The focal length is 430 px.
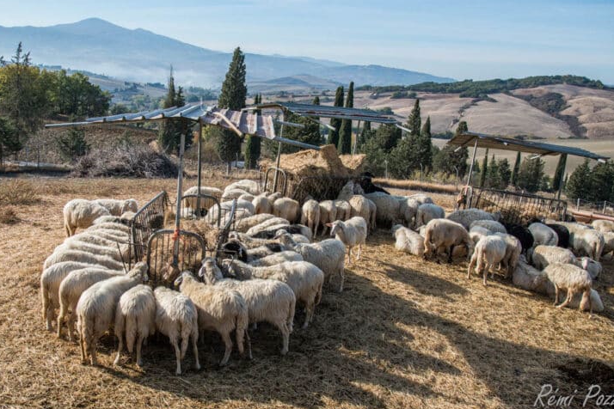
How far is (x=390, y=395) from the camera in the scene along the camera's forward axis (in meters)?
5.73

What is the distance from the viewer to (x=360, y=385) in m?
5.90

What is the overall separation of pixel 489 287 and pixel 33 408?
9364 millimetres

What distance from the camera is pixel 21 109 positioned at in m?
44.3

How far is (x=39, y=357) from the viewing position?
5.83 m

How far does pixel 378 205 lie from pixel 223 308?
33.5ft

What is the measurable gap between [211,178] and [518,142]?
1471 centimetres

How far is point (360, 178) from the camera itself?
652 inches

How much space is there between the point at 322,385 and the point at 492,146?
14844 millimetres

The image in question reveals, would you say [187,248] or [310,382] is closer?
[310,382]

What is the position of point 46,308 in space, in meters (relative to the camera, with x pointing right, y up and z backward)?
(-3.97, -1.57, -6.51)

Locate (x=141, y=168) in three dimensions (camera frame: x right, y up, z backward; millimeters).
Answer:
(-9227, 1993, -23778)

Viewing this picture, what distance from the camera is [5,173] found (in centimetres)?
2383

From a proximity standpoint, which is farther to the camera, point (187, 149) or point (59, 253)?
point (187, 149)

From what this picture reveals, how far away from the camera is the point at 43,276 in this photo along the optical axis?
6.39 metres

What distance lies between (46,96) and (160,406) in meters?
59.2

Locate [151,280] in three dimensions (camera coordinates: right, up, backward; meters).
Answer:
(-2.50, -1.22, -6.89)

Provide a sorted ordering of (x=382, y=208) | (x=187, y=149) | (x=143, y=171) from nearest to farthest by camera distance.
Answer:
(x=382, y=208) → (x=143, y=171) → (x=187, y=149)

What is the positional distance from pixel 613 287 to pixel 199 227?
35.8ft

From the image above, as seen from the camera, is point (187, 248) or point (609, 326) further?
point (609, 326)

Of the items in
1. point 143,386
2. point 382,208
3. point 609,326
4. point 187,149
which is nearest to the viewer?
point 143,386

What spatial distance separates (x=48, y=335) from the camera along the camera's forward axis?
252 inches

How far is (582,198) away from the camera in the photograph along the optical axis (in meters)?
43.2
